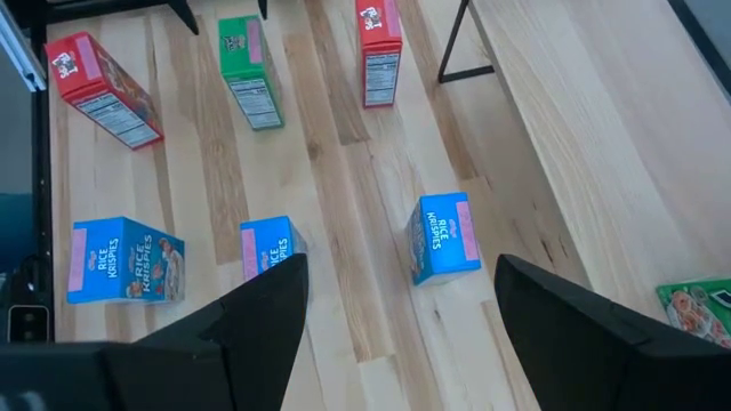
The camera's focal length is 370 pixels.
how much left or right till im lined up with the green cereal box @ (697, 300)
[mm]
220 millimeters to the right, more or less.
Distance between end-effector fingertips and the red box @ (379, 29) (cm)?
Looks like 35.0 centimeters.
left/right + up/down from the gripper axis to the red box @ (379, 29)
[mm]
It's 1 millimeter to the left and 96 millimeters up.
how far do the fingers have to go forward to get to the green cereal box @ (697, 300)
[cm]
Something like 12.4 centimeters.
